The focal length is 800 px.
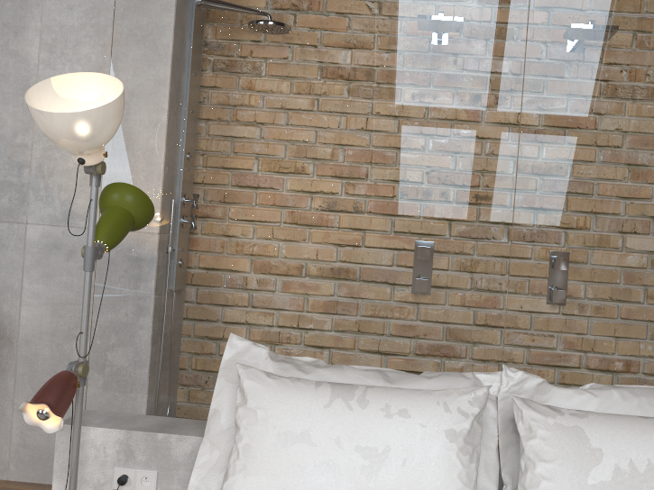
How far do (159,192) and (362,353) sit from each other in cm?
89

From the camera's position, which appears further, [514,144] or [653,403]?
[514,144]

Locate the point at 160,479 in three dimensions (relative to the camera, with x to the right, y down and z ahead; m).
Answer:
(-0.52, 0.74, 2.58)

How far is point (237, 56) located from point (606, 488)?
1.78m

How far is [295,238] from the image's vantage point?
272 centimetres

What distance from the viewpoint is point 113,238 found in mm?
2504

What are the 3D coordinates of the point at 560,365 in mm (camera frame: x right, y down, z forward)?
(775, 400, 2615)

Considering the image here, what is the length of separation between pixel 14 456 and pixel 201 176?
164 centimetres

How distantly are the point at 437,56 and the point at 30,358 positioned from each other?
216 centimetres

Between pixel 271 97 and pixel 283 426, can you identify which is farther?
pixel 271 97

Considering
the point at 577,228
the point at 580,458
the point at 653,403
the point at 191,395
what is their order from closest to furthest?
the point at 580,458
the point at 653,403
the point at 577,228
the point at 191,395

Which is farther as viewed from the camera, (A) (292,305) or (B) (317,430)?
(A) (292,305)

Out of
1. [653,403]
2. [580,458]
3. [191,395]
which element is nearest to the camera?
[580,458]

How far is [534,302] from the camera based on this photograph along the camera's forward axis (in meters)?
2.62

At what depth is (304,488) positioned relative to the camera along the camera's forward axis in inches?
81.8

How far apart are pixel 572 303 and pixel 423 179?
2.11 feet

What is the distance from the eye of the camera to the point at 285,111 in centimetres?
272

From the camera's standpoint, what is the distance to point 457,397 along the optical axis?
2.18 metres

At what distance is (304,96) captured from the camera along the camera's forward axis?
271cm

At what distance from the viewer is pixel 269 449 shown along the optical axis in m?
2.12

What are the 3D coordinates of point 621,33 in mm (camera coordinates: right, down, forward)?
(973, -699, 2573)

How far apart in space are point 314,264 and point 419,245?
14.3 inches

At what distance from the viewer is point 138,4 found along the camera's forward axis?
9.12 feet
